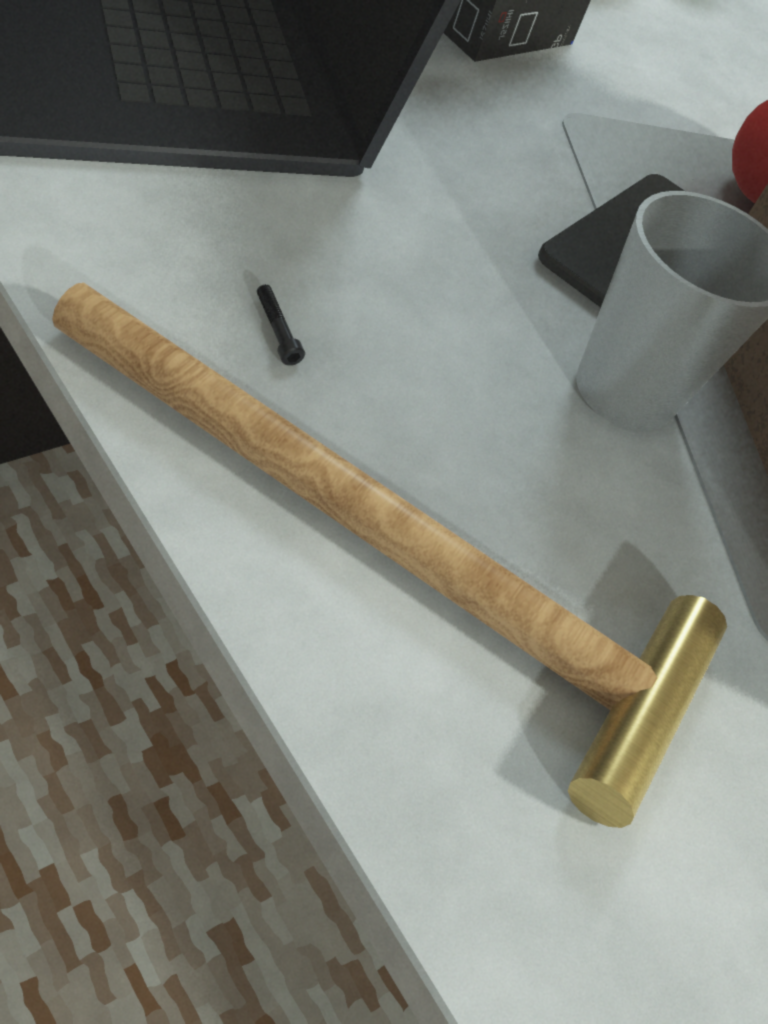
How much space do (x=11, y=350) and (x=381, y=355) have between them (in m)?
0.80

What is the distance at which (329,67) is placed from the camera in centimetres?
67.0

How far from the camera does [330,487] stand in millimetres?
459

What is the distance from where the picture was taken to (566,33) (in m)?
0.79

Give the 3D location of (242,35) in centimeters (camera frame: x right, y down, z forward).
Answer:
(-8.8, -29.8, 67.3)

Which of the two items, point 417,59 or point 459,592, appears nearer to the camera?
point 459,592

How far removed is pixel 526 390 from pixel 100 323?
218mm

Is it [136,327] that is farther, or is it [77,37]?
[77,37]

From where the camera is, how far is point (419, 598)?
1.521ft

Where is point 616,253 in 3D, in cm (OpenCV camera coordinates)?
(13.8, -15.4, 64.0)

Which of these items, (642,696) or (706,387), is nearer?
(642,696)

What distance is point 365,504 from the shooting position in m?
0.46

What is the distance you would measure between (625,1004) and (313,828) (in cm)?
12.7

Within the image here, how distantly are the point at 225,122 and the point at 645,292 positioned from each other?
0.27m

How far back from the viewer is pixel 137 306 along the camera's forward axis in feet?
1.72

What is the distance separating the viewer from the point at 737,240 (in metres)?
0.53

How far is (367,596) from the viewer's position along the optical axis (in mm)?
457
